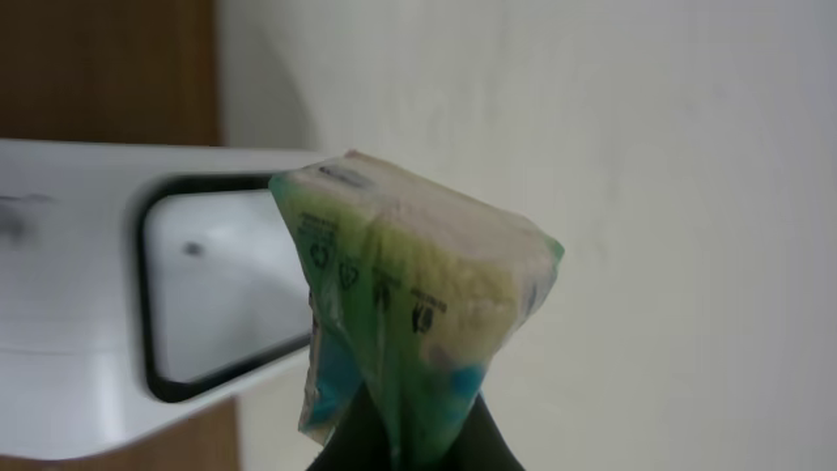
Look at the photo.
The side-to-side move that centers the gripper on the scanner located at (79, 301) is 8.7 centimeters left.
For a straight-on approach to the green packet located at (412, 308), shift the end effector 0.0 centimeters left and 3.1 centimeters up.
The depth of the scanner located at (79, 301) is 10.9 centimeters.
